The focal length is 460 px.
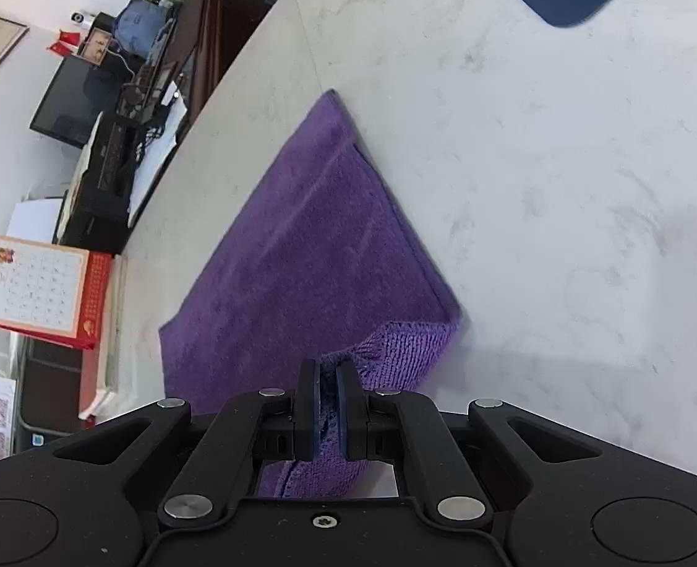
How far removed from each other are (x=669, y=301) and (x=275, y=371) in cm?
23.2

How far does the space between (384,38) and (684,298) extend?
25.5 centimetres

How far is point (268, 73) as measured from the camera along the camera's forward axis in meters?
0.441

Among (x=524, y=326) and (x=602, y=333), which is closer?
(x=602, y=333)

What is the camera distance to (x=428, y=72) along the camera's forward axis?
24.6 centimetres

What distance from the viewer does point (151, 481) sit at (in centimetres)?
6.8

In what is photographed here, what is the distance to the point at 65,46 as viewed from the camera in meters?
1.610

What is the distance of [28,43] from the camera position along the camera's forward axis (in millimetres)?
1471

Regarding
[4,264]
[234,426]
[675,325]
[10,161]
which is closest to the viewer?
[234,426]

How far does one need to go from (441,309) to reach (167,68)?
4.086ft

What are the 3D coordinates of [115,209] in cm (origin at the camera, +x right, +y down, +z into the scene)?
(-51.3, -16.0, 92.1)

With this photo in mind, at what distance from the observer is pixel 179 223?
55.7 centimetres

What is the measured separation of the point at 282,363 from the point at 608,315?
199 mm

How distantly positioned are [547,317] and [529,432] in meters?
0.093

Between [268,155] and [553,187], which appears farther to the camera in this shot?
[268,155]

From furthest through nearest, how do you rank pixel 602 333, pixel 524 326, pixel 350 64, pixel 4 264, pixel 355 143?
1. pixel 4 264
2. pixel 350 64
3. pixel 355 143
4. pixel 524 326
5. pixel 602 333

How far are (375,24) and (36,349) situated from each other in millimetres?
832

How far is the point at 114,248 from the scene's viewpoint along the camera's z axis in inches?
38.29

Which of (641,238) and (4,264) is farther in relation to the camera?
(4,264)

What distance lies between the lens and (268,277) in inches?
12.84

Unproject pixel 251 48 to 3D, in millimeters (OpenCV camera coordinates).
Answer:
(-118, -291, 512)

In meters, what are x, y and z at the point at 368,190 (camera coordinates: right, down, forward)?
(0.011, -0.052, 0.257)

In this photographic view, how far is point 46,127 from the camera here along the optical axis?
3.993 ft
